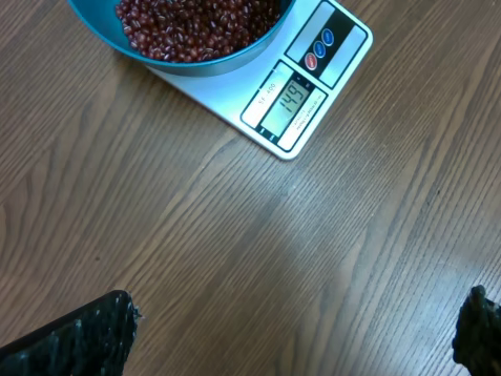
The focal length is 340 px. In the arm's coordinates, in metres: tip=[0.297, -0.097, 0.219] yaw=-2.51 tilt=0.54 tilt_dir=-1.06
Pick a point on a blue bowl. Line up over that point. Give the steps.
Blue bowl: pixel (101, 25)
Going straight down, the gripper lands at: (282, 244)
Gap right in the image ≈ -0.133 m
Gap up in the image ≈ 0.160 m
Image right, in the arm's axes = (cos(yaw), sin(yaw)) = (cos(-2.51), sin(-2.51)) = (-0.807, -0.590)
Image up, in the arm's axes = (-sin(yaw), cos(yaw)) = (0.590, -0.807)
Move = gap right × image right + gap up × image up = -0.133 × (-0.807, -0.590) + 0.160 × (0.590, -0.807) = (0.202, -0.051) m
New position = tip + move = (0.297, -0.097) + (0.202, -0.051) = (0.499, -0.148) m
Length of the move = √(0.202² + (-0.051)²) = 0.208 m
Already lined up (within 0.02 m)? 0.208 ≥ 0.02, so no
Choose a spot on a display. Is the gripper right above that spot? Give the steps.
Display: pixel (292, 98)
Going straight down, the gripper lands at: (282, 244)
Gap right in the image ≈ 0.006 m
Gap up in the image ≈ 0.135 m
Image right, in the arm's axes = (cos(yaw), sin(yaw)) = (cos(-2.51), sin(-2.51)) = (-0.807, -0.590)
Image up, in the arm's axes = (-sin(yaw), cos(yaw)) = (0.590, -0.807)
Move = gap right × image right + gap up × image up = 0.006 × (-0.807, -0.590) + 0.135 × (0.590, -0.807) = (0.075, -0.112) m
New position = tip + move = (0.297, -0.097) + (0.075, -0.112) = (0.372, -0.209) m
Length of the move = √(0.075² + (-0.112)²) = 0.135 m
Lined up (within 0.02 m)? 0.135 ≥ 0.02, so no
